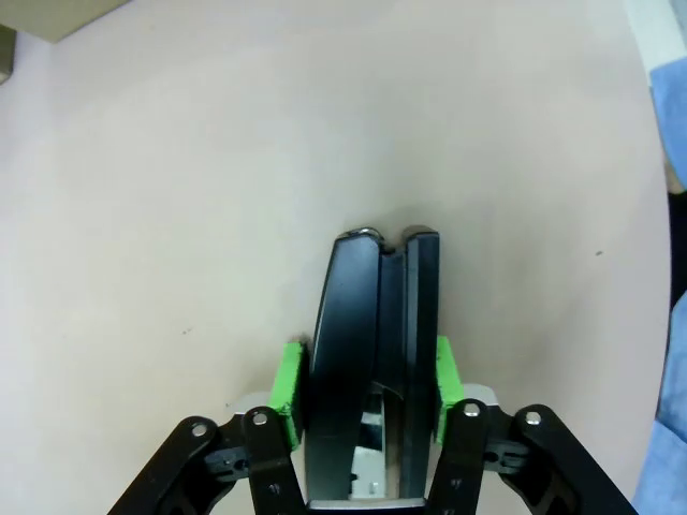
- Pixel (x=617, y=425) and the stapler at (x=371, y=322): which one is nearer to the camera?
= stapler at (x=371, y=322)
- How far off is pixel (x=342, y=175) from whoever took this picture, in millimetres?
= 143
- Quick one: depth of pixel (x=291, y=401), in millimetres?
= 113
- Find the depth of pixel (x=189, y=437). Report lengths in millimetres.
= 93
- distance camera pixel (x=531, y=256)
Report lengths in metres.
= 0.144
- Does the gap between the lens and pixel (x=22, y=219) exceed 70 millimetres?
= Yes.
